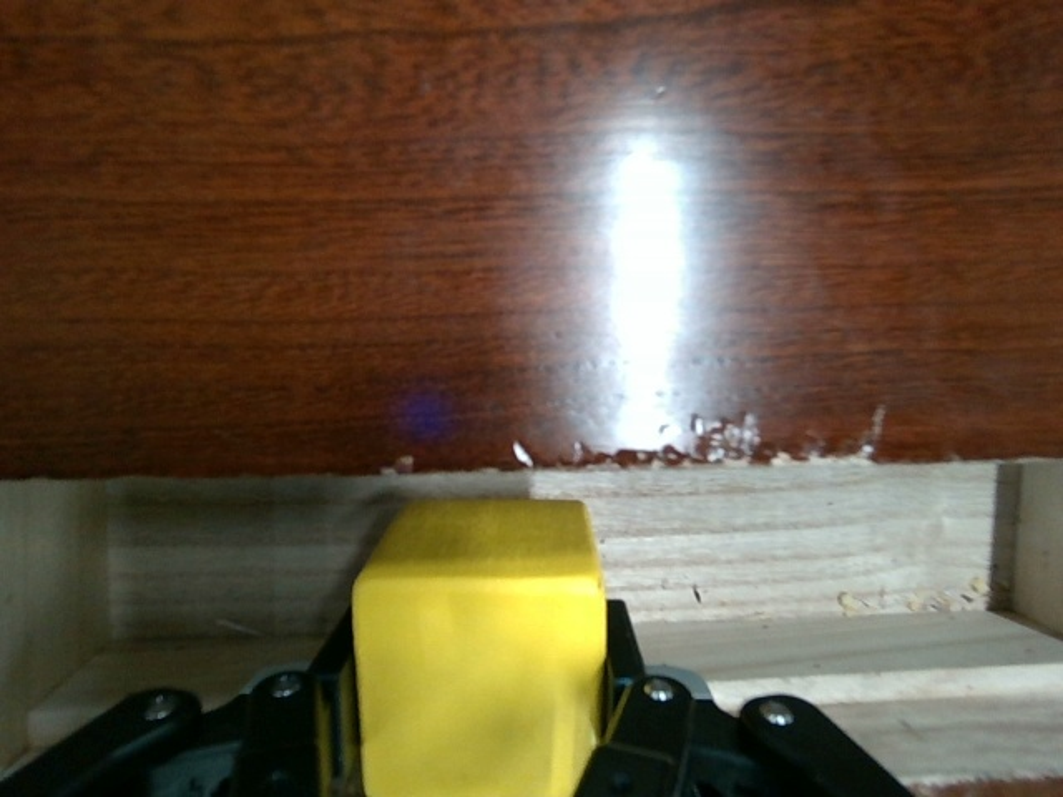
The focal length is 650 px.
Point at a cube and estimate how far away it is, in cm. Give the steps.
Location: (479, 650)
Edges: (354, 648), (605, 648)
Size in pixels = 605 - 354 = 251 px
True size ≈ 4.9 cm
Distance from the camera = focal length · true size / size in pixels = 650 · 4.9 / 251 = 12.7 cm
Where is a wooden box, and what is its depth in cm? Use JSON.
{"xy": [532, 233], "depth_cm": 11.7}
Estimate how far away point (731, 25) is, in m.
0.121
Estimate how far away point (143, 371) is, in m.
0.109
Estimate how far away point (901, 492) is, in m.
0.227
